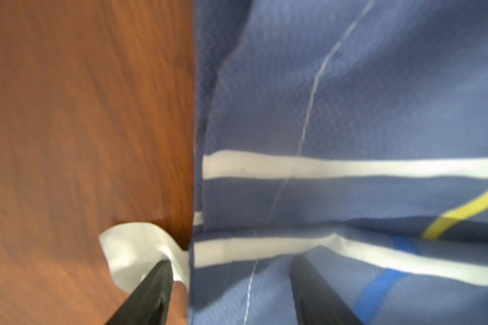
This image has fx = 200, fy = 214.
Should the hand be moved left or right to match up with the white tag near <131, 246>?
left
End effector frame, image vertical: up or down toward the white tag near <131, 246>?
up
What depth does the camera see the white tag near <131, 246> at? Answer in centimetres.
8.8 cm
